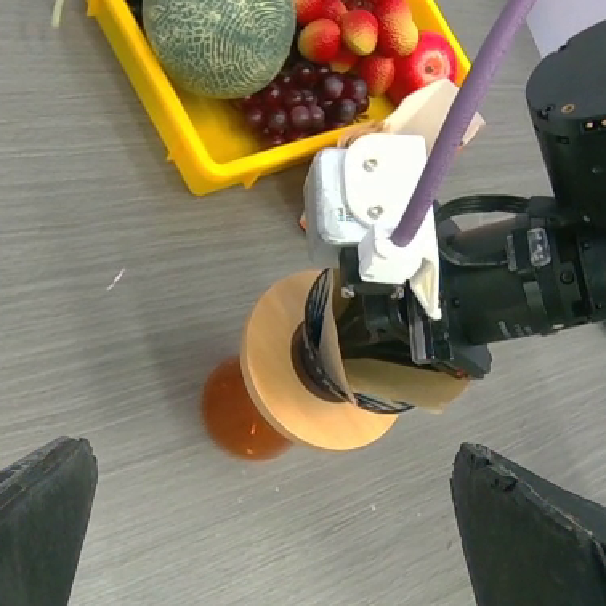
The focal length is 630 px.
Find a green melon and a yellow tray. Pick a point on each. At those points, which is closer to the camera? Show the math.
Green melon: at (222, 39), depth: about 46.3 cm
Yellow tray: at (236, 164), depth: about 51.1 cm
Depths: 46.3 < 51.1
Closer to the camera: green melon
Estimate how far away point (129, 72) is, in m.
0.550
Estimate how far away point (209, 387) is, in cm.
51.5
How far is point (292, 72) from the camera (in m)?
0.592
